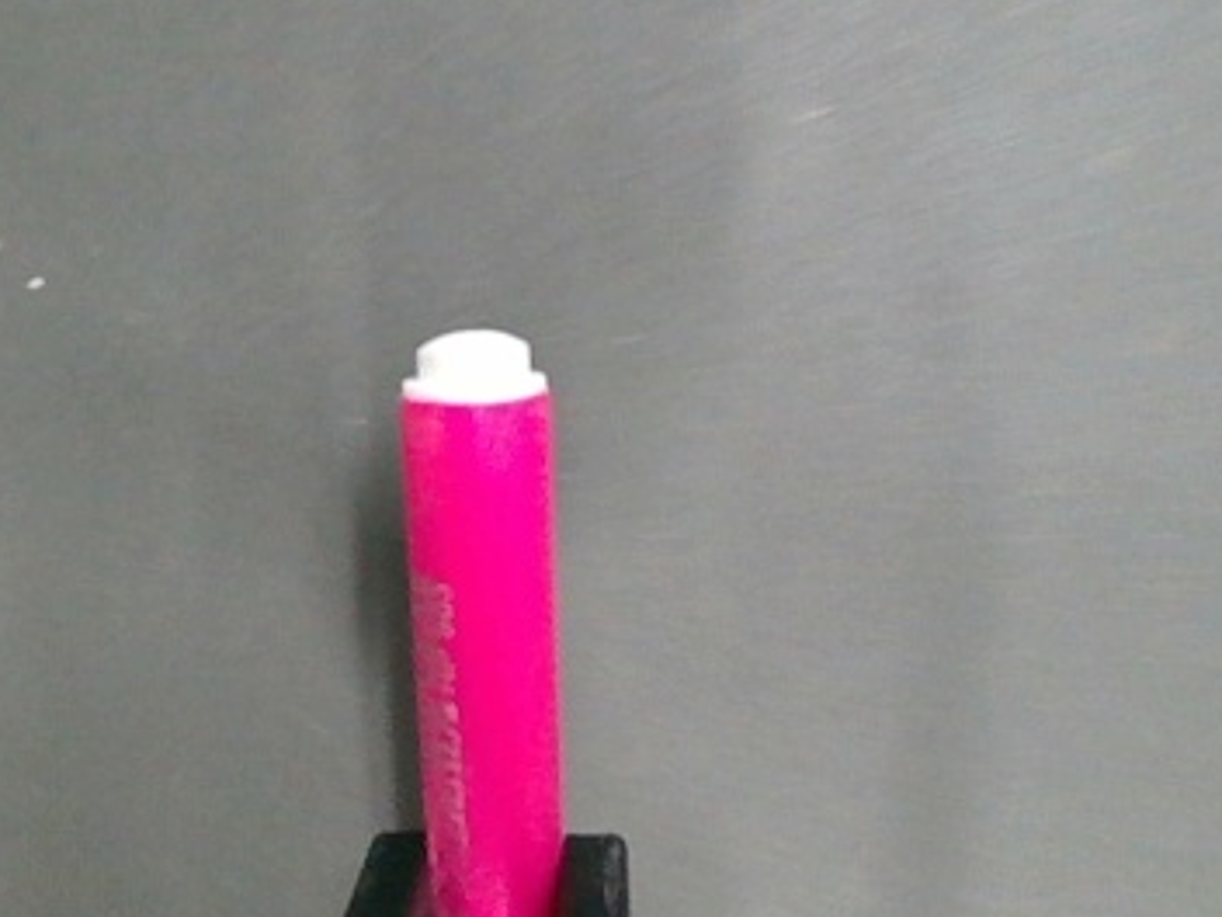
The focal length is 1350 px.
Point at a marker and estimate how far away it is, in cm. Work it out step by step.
Location: (480, 408)
Opposite edges: (424, 809), (559, 805)
Apparent size = sqrt((559 - 424)^2 + (809 - 805)^2) = 135 px
True size ≈ 1.5 cm
Depth = focal length * true size / apparent size = 1350 * 1.5 / 135 = 15.0 cm
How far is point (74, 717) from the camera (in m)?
0.202
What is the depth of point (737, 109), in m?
0.195
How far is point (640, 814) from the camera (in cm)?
20.4
